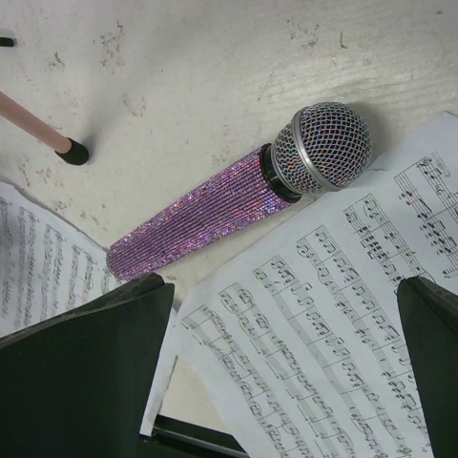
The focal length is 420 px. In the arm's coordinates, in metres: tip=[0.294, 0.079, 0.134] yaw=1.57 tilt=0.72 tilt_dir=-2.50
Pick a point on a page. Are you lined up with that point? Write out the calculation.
Page: pixel (289, 333)
Spot straight below the gripper: (379, 201)
Error right in the image ~ -0.061 m
Error up in the image ~ -0.111 m
Image right, in the arm's axes = (cos(yaw), sin(yaw)) = (cos(1.57), sin(1.57)) = (0.001, 1.000)
Image up, in the arm's axes = (-sin(yaw), cos(yaw)) = (-1.000, 0.001)
Move = error right * image right + error up * image up = -0.061 * (0.001, 1.000) + (-0.111) * (-1.000, 0.001) = (0.111, -0.061) m
New position = tip + move = (0.294, 0.079) + (0.111, -0.061) = (0.405, 0.018) m
Length of the move = sqrt(0.111**2 + (-0.061)**2) = 0.127 m
Lined up (within 0.02 m)? 0.127 >= 0.02, so no
